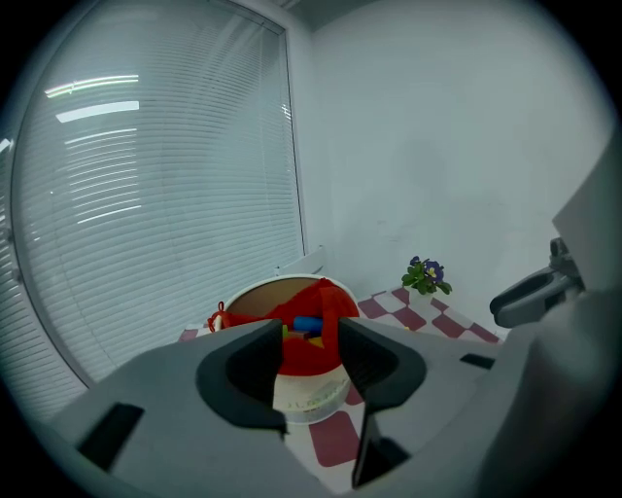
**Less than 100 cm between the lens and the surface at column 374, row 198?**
Yes.

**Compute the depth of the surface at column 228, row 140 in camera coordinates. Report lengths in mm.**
~424 mm.

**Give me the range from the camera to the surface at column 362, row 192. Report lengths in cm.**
~78.2 cm.

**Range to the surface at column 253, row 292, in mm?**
~232 mm.

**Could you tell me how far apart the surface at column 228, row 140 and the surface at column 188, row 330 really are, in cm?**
~66.4 cm.

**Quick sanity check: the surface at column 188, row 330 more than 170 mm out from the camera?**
Yes.

